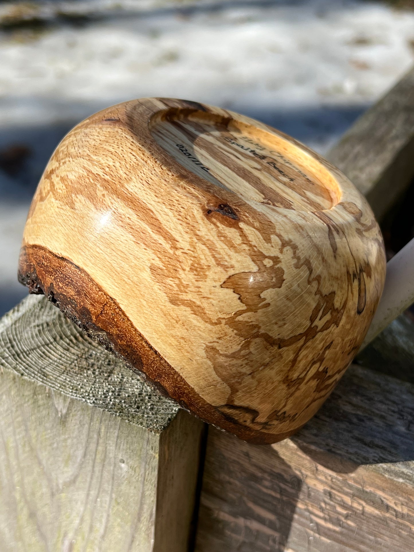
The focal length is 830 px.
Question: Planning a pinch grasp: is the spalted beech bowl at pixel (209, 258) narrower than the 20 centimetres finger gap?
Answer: Yes

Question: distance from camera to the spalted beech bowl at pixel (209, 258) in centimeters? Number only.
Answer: 29.7

